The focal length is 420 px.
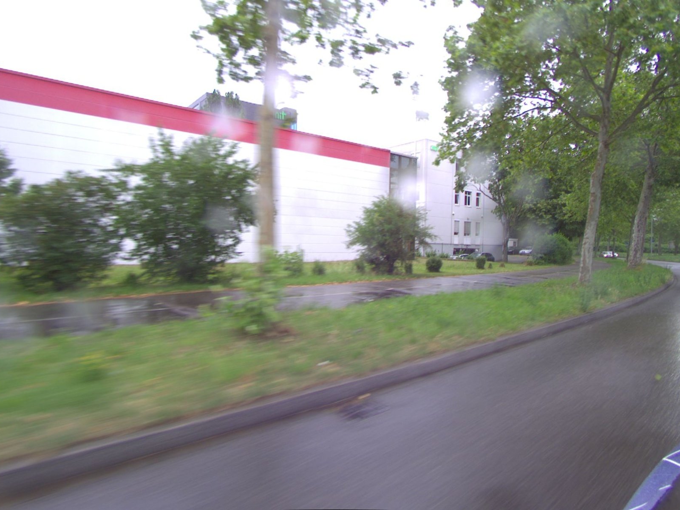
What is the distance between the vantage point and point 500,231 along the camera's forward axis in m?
60.5

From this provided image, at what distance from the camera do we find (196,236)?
12.4 meters

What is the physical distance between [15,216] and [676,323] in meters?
15.2

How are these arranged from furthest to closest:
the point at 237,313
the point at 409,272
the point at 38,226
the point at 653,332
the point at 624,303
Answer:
the point at 409,272
the point at 624,303
the point at 38,226
the point at 653,332
the point at 237,313

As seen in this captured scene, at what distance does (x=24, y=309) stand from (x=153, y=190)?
401 centimetres

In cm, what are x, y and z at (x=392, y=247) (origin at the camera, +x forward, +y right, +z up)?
(1813, 223, 30)

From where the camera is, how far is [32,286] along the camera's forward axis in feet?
32.7

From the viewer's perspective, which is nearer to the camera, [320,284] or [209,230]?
[209,230]

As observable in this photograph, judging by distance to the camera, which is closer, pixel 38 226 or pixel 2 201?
pixel 2 201

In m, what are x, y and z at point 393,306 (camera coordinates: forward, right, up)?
(9.88, 1.25, -1.16)

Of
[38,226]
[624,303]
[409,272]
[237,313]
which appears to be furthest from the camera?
[409,272]

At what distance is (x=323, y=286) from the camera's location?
46.1ft

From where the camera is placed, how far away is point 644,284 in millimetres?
16572

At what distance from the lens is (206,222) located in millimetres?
11338

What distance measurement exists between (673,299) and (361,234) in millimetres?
11452

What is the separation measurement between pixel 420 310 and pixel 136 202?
804 cm

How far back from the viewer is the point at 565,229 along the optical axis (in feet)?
171

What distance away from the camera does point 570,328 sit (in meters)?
8.58

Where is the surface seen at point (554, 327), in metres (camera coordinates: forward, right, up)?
(8.31, 4.20, -1.37)

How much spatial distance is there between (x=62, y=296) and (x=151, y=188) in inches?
185

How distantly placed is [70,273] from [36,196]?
1914 millimetres

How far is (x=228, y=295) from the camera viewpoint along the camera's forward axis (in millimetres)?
5885

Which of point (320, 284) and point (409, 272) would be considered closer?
point (320, 284)
